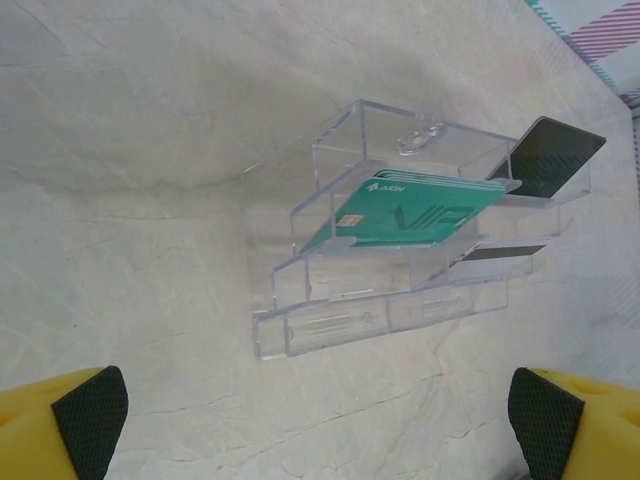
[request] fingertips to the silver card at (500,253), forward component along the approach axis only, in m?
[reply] around 0.148 m
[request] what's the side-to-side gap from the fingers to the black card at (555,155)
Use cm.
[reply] right by 13.6 cm
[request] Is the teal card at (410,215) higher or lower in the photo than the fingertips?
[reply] higher
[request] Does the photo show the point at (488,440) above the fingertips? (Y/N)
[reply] N
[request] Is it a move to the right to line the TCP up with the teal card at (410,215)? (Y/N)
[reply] Y
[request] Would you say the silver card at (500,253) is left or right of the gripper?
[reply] right
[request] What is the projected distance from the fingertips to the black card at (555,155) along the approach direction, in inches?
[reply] around 6.0 in
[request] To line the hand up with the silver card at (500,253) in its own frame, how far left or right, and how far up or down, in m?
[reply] right by 0.116 m and down by 0.042 m
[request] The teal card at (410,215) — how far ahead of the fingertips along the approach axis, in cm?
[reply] around 9.7 cm
